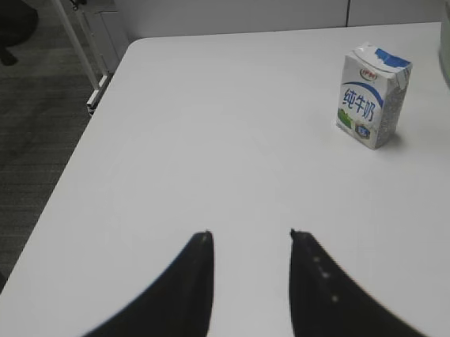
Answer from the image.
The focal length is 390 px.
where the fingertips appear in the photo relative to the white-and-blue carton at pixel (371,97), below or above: below
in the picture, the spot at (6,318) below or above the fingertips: below
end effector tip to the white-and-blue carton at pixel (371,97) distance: 13.8 in
